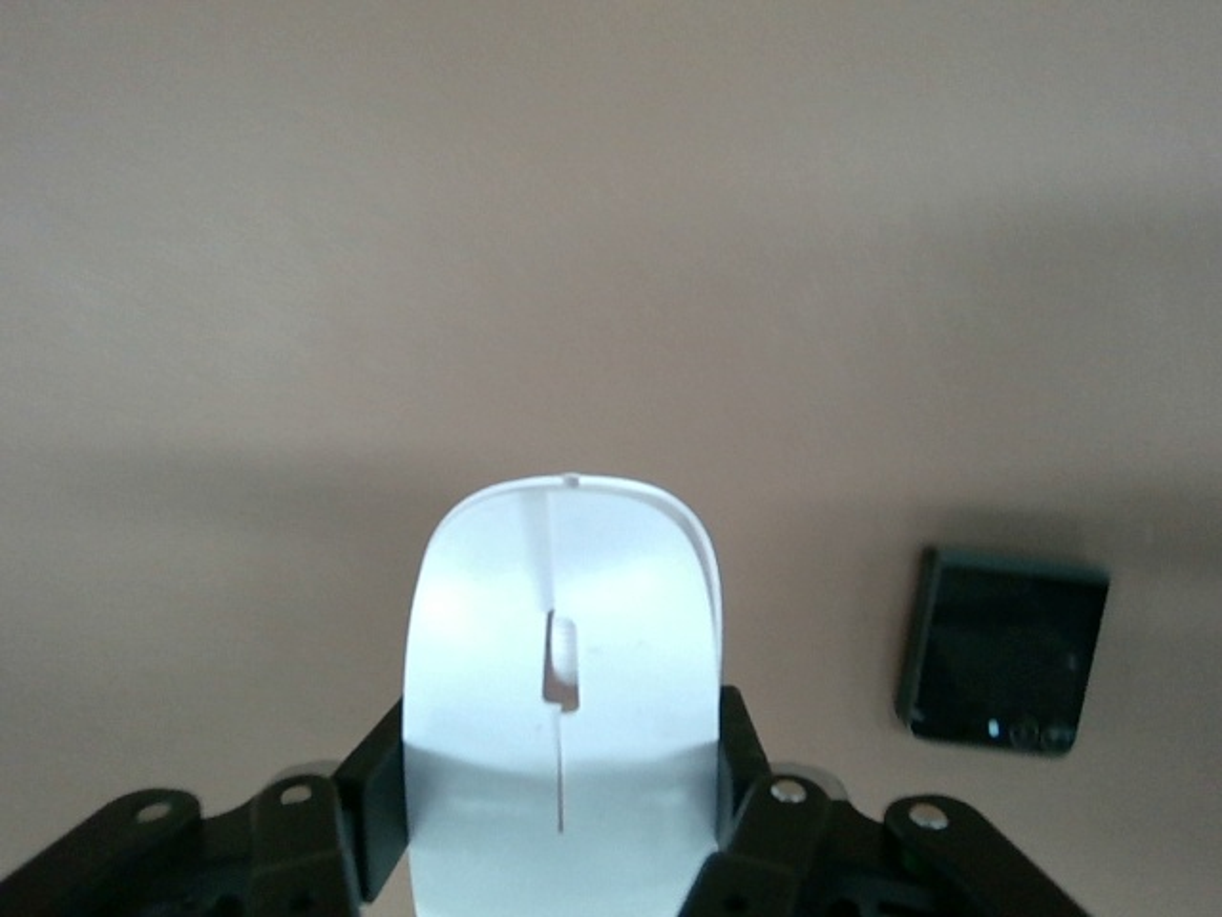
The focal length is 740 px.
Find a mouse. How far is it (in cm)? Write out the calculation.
Location: (562, 660)
Edge pixels: (403, 695), (716, 695)
Span in the image = 716 − 403 = 313 px
True span ≈ 5.4 cm
Depth = focal length × true span / span in the image = 740 × 5.4 / 313 = 12.8 cm
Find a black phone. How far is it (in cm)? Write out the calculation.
Location: (1003, 635)
Edge pixels: (984, 744), (1018, 556)
Span in the image = √((1018 − 984)² + (744 − 556)²) = 191 px
True span ≈ 8.1 cm
Depth = focal length × true span / span in the image = 740 × 8.1 / 191 = 31.4 cm
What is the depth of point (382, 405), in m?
0.32
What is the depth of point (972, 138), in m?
0.30
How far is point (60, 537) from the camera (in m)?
0.33
